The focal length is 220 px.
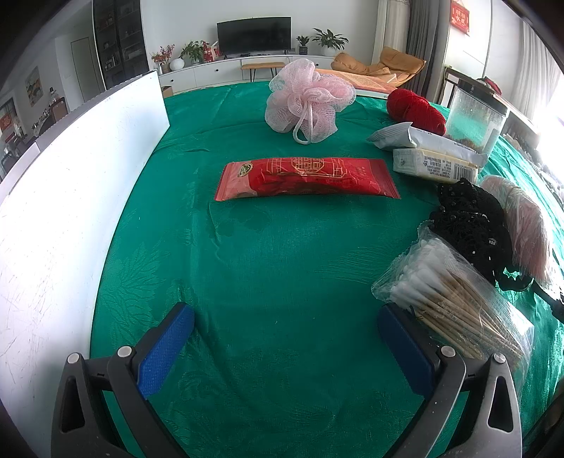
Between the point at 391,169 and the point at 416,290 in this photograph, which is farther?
the point at 391,169

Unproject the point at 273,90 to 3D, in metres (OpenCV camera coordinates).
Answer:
(-0.012, -0.160, 0.189)

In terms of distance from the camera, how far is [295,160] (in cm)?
14.3

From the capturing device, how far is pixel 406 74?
52.14 inches

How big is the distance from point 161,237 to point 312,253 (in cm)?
10.5

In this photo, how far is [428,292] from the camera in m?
0.09

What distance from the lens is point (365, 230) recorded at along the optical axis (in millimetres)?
141

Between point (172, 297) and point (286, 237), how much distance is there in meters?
0.08

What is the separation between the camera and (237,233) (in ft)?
0.46

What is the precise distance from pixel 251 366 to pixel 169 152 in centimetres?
23.1

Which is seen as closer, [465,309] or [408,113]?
[465,309]

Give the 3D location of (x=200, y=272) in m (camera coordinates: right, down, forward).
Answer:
(-0.051, 0.018, 0.122)

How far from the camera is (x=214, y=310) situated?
0.355ft

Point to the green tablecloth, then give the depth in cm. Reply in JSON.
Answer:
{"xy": [282, 267], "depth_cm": 12.5}

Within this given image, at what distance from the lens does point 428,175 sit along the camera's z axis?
5.57 inches

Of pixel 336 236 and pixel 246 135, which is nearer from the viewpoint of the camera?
pixel 336 236

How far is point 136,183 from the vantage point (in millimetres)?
178
